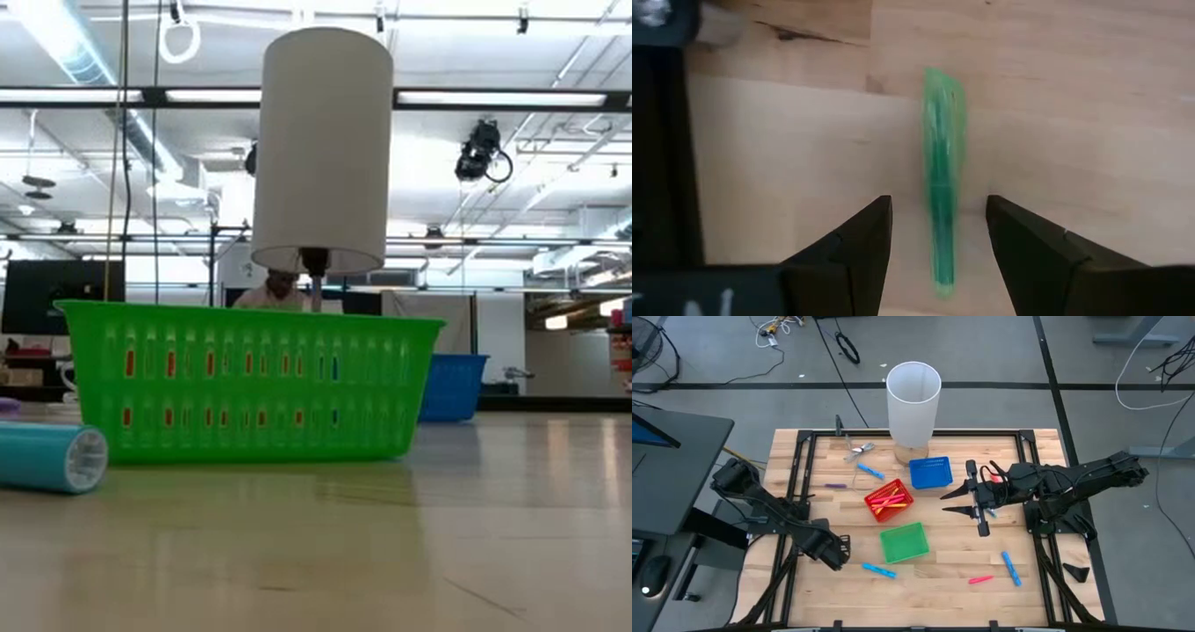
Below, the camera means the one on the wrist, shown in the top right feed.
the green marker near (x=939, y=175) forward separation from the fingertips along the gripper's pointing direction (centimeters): 0.6
